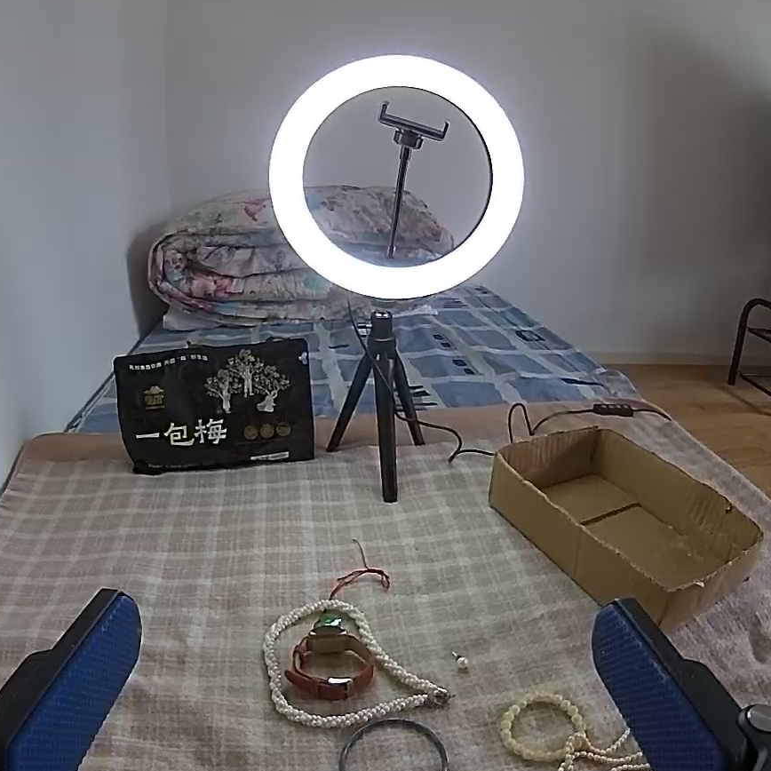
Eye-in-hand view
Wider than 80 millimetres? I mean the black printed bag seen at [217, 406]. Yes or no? Yes
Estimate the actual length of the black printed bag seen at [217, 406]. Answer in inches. ~9.3 inches
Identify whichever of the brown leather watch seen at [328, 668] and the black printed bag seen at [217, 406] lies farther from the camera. The black printed bag
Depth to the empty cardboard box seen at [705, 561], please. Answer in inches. ~18.0 inches
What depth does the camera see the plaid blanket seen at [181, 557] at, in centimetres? ~50.0 centimetres
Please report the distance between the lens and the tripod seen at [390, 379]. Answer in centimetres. ~60.1 centimetres
